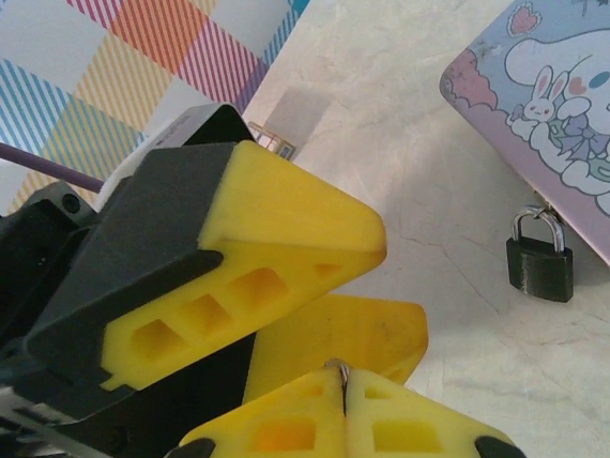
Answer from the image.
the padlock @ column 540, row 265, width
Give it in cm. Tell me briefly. roughly 3.1 cm
